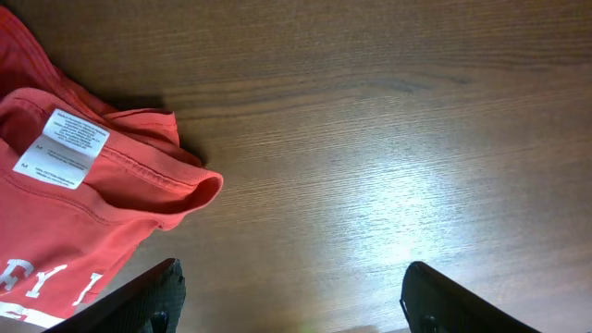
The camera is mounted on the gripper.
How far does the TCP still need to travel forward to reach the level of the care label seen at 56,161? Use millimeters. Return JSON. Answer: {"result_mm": 132}
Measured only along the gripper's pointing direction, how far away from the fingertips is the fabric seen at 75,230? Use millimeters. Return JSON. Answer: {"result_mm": 122}
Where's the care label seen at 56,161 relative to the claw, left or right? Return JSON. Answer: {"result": "left"}
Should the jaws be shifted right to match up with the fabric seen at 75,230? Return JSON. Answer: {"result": false}
